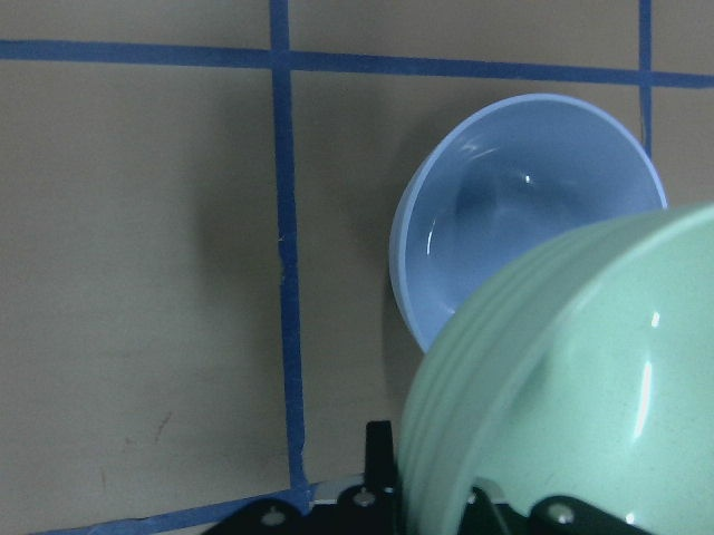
How far off is point <117, 497> from whoever took this picture (mm)?
=> 267mm
How far off is point <576, 176> from whoever took this picture (mm)?
=> 285mm
How far off is point <308, 190> from whoever took this picture (mm)?
=> 284mm
How far off is point <212, 119> from whoever took this picture (mm)?
=> 268mm
